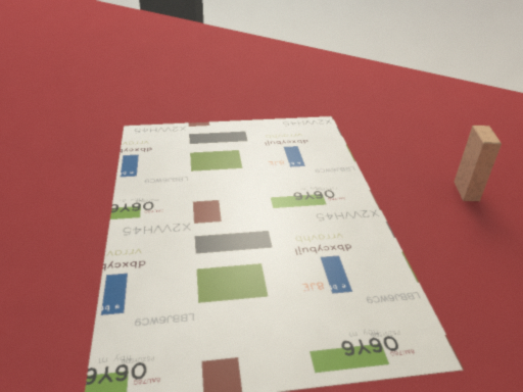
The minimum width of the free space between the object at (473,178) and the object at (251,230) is 0.07 metres.
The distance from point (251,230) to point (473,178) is 0.18 metres.
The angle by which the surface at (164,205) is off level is 0°.
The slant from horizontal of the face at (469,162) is 90°.
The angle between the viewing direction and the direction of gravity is 52°.
